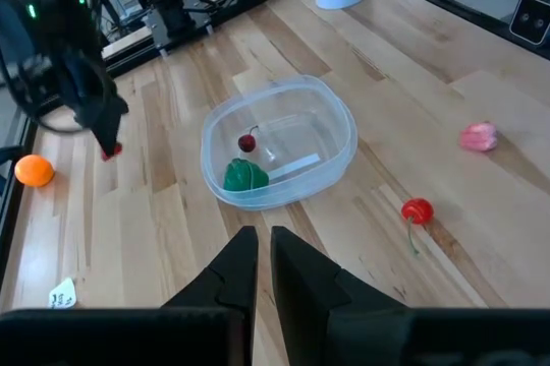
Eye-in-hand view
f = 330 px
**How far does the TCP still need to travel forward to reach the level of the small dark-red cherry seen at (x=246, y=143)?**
It's 0.308 m.

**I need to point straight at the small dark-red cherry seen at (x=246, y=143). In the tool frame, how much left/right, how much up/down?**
The gripper should go 0.001 m left and 0.036 m down.

